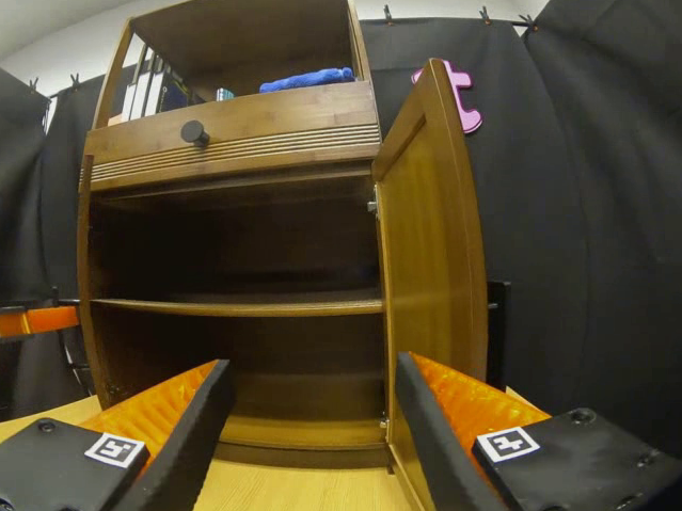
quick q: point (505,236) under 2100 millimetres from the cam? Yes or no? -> Yes
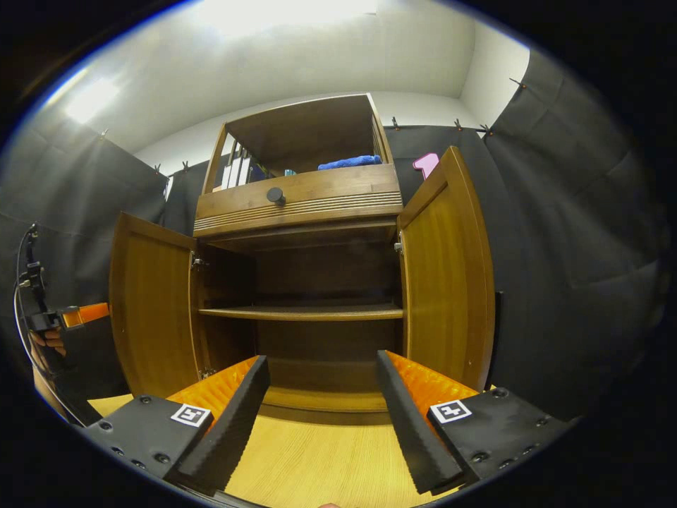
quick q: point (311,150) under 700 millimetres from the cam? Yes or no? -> No
